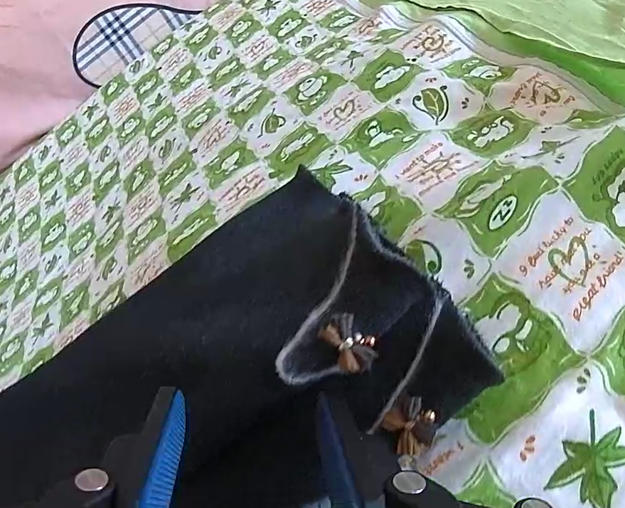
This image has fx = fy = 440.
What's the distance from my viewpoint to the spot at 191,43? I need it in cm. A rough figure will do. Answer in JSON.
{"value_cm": 45}
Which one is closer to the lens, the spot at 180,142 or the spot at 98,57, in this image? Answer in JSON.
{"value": "spot at 180,142"}
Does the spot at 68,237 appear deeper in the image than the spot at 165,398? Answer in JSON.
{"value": true}
